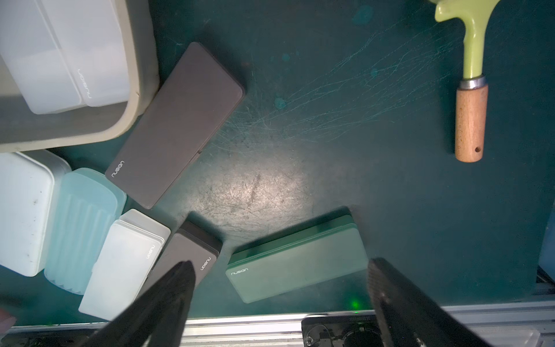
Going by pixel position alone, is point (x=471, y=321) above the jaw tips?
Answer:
No.
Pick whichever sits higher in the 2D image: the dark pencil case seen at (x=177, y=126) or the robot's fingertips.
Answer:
In the 2D image, the dark pencil case seen at (x=177, y=126) appears higher than the robot's fingertips.
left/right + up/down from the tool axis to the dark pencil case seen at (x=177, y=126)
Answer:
Depth aside, aligning with the dark pencil case seen at (x=177, y=126) needs a move of 11.3 cm left and 2.8 cm up.
